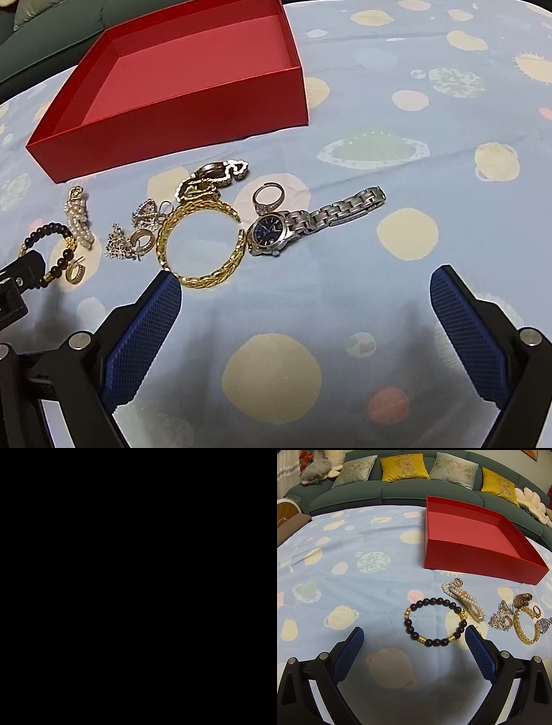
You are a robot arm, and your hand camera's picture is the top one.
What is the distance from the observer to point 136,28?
35.2 cm

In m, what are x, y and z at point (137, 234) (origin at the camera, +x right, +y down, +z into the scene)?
(-0.092, 0.009, 0.206)

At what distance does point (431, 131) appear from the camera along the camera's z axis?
20.9cm

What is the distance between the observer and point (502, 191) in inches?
6.74

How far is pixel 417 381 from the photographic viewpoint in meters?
0.131

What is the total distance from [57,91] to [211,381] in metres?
0.457

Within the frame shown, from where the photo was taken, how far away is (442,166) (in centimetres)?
19.1

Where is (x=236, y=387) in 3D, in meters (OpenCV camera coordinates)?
(-0.020, 0.080, 0.147)

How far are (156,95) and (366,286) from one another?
0.888 ft

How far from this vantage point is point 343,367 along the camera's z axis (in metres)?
0.143

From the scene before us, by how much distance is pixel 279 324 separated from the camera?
0.527 ft

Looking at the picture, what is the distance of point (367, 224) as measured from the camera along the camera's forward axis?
18.2 cm

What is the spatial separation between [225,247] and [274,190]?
48 millimetres

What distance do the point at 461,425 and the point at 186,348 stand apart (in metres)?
0.140

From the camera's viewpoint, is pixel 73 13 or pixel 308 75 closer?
pixel 308 75

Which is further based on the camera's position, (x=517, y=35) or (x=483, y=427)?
(x=517, y=35)

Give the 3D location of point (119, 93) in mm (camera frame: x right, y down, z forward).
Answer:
(-182, -141, 323)

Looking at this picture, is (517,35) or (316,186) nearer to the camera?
(316,186)

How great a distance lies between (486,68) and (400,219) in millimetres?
196

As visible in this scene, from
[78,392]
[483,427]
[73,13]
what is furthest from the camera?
[73,13]

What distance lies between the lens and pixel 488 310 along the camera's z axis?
8.0cm

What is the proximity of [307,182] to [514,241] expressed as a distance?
0.437ft

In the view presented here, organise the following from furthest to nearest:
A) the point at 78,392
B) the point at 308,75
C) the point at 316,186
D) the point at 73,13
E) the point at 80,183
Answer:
the point at 73,13, the point at 308,75, the point at 80,183, the point at 316,186, the point at 78,392
